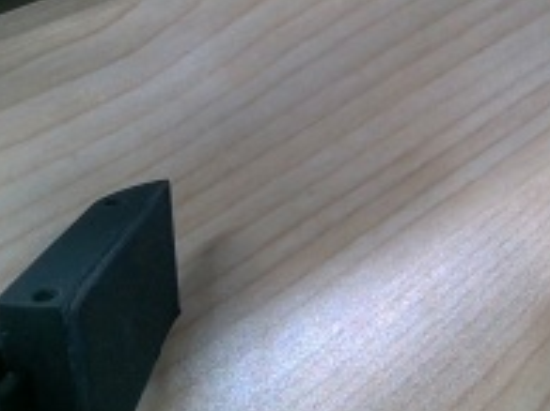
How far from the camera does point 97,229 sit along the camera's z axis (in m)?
0.073

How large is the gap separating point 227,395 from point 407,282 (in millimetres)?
36

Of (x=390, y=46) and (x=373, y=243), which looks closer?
(x=373, y=243)

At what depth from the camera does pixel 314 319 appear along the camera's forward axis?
106 millimetres

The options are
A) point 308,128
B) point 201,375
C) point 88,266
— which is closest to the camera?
point 88,266

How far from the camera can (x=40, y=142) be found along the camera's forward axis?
4.88 inches

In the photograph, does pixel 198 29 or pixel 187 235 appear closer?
pixel 187 235

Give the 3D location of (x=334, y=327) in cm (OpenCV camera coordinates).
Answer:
(1.0, 2.1, 10.5)

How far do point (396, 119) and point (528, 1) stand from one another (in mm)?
50

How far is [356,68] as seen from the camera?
0.131 metres

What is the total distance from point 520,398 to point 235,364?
47mm

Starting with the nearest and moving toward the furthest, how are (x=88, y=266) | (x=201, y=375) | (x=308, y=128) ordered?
1. (x=88, y=266)
2. (x=201, y=375)
3. (x=308, y=128)

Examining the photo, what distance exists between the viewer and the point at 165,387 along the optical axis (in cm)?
10.1

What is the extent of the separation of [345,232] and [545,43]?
0.221 ft

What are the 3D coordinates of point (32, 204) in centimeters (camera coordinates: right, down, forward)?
(-4.4, 0.0, 11.8)

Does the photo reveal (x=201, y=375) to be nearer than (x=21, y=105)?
Yes

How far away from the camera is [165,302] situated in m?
0.085

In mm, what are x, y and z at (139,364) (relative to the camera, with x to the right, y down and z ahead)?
(-16, 19, 75)

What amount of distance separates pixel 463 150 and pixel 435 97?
0.046ft

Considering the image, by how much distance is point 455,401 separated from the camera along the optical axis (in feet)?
0.323

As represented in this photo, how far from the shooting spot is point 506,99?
0.414 feet

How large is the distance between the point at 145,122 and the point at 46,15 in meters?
0.038

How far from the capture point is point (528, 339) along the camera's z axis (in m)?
0.102
